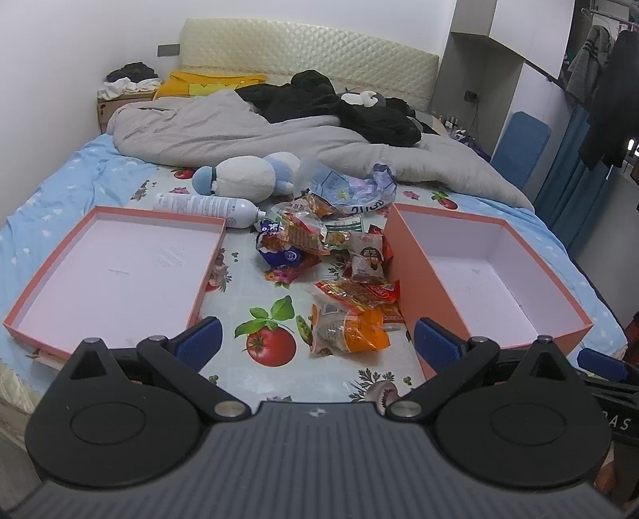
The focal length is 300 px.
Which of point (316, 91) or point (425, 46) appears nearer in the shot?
point (316, 91)

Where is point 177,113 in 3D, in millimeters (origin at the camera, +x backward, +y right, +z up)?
(-985, -556, 539)

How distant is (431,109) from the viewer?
202.7cm

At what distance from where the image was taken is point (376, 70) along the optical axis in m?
1.806

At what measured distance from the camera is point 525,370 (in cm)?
6.6

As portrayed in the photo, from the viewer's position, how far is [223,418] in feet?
0.184

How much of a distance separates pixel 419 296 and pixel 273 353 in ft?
0.748

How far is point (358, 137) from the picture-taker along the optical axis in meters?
0.979

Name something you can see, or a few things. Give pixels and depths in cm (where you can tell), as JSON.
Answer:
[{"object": "bed", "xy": [48, 192]}, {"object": "crumpled plastic bag", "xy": [352, 192], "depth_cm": 75.6}, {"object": "grey duvet", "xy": [240, 136], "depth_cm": 81.1}, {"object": "blue round packet", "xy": [280, 256], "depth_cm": 51.2}, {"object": "orange packet", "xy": [352, 329], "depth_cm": 39.6}, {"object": "white bottle", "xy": [204, 206], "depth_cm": 55.5}]

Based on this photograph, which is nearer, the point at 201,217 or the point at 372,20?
the point at 201,217

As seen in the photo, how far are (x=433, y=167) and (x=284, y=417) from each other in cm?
99.1

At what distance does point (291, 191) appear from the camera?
678 mm

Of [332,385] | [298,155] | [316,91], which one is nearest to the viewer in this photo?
[332,385]

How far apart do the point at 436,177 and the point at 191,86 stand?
1481 millimetres

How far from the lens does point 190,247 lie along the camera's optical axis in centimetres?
52.2

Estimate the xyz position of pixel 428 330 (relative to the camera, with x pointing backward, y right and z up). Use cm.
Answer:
(-12.3, 4.8, -3.5)

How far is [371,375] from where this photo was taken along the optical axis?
0.382 meters

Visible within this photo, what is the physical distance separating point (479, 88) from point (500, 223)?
1977mm
